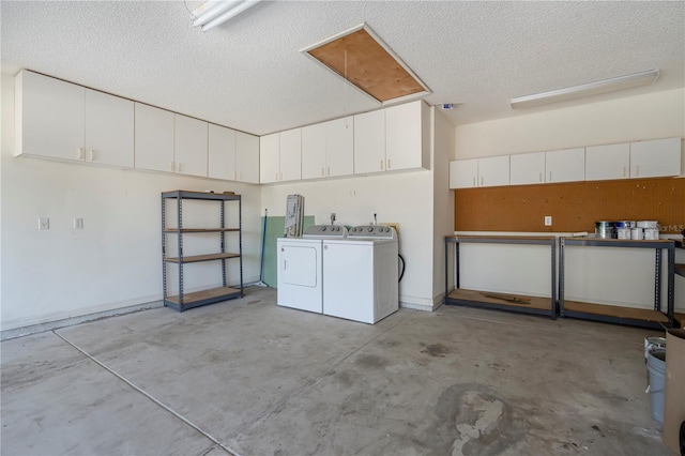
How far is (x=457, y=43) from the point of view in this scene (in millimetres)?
2592

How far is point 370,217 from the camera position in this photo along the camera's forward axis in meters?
4.53

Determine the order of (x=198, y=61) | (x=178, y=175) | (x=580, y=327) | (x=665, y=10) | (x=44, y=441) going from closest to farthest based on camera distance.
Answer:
(x=44, y=441), (x=665, y=10), (x=198, y=61), (x=580, y=327), (x=178, y=175)

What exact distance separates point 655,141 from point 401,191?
2807 mm

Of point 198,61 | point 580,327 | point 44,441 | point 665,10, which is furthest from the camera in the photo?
point 580,327

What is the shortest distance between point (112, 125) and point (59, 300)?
2.08 metres

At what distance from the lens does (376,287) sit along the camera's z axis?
142 inches

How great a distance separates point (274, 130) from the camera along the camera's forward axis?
200 inches

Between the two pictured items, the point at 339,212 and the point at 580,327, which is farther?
the point at 339,212

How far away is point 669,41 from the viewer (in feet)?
8.27

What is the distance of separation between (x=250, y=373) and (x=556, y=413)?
212 cm

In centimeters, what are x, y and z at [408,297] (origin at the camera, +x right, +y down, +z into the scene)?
(91, 95, 423)

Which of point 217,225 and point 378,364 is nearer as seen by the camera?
point 378,364

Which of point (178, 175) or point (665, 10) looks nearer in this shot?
point (665, 10)

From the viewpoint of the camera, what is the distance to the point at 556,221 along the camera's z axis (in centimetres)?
411

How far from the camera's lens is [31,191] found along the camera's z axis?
3.26 meters

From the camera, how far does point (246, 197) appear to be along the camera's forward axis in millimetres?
5559

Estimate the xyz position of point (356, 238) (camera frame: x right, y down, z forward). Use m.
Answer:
(0.20, 0.14, 4.15)

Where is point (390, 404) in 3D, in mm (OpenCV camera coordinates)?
(313, 1159, 2023)

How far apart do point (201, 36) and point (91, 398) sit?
2.80 metres

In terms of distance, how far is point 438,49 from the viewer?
2695 millimetres

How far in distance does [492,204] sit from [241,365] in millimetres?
3918

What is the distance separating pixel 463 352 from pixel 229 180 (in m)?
4.16
